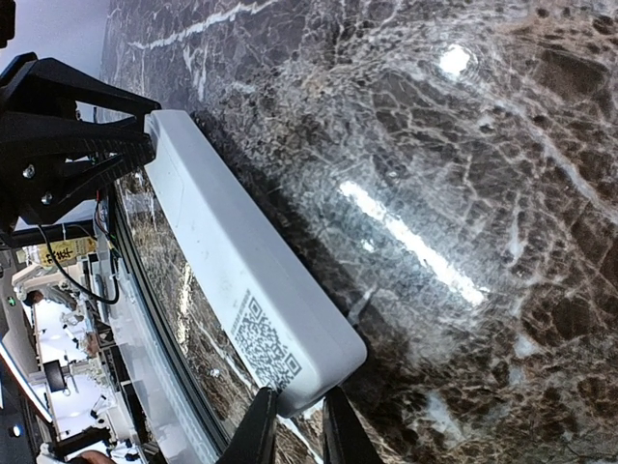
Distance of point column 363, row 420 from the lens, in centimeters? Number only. 9.3
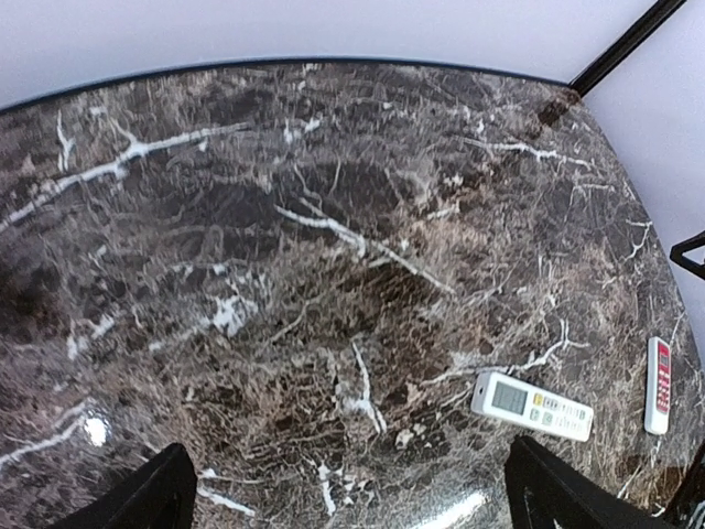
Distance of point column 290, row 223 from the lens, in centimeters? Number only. 29.8
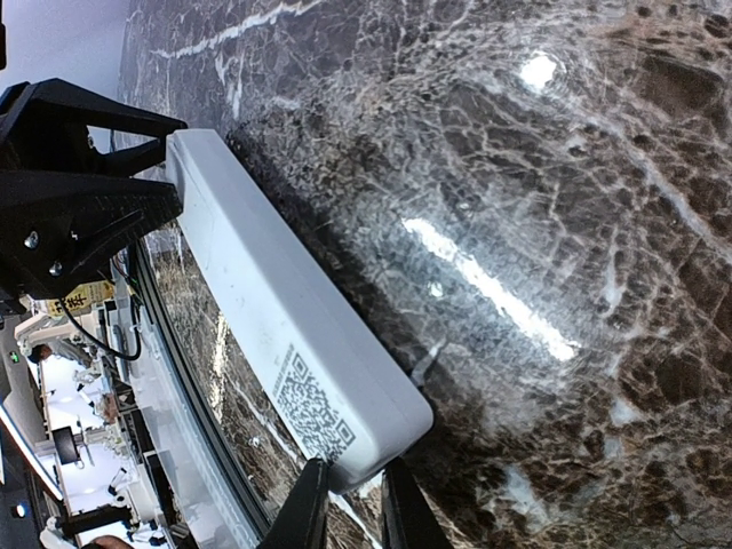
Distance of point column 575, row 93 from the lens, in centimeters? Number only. 5.2
